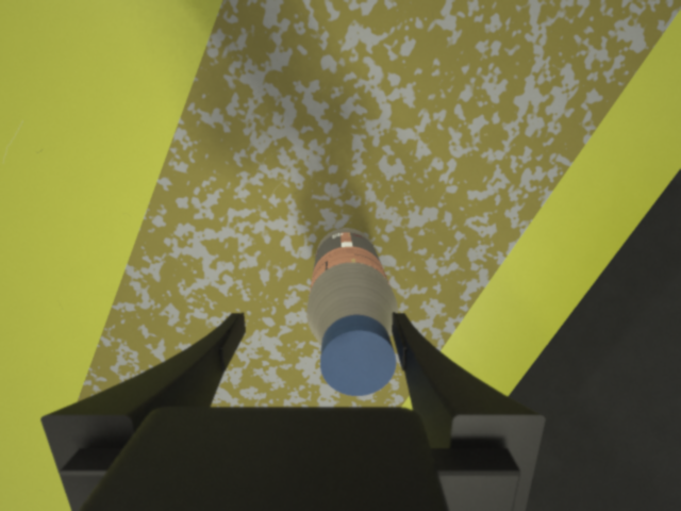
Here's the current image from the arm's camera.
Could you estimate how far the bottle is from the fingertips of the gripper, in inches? 0.6
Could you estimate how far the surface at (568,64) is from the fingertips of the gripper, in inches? 9.6
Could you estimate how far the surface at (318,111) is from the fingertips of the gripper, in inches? 6.3
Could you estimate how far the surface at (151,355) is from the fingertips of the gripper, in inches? 8.7
